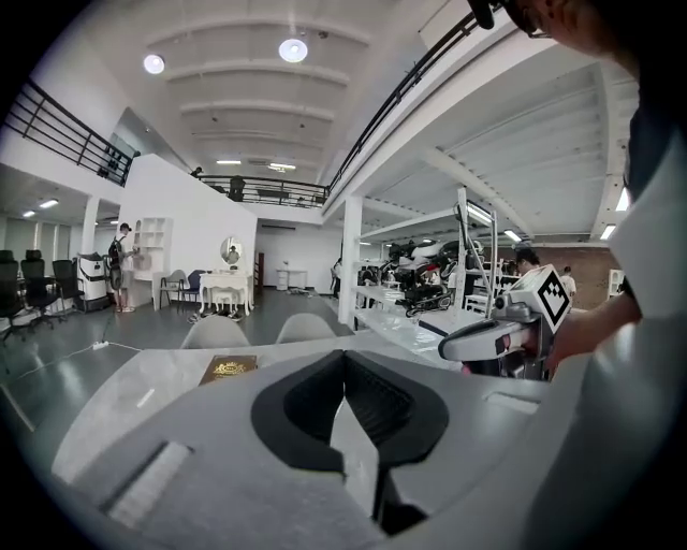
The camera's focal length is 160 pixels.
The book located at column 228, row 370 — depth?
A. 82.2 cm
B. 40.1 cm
B
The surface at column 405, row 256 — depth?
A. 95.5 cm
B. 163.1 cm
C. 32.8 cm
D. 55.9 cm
B
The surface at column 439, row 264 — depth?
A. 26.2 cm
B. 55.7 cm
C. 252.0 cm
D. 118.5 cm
D
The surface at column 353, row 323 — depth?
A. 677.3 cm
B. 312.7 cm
B
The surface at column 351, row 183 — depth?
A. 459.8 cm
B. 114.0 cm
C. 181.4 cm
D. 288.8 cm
D
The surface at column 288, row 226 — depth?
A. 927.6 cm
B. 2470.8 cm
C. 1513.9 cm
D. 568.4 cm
D
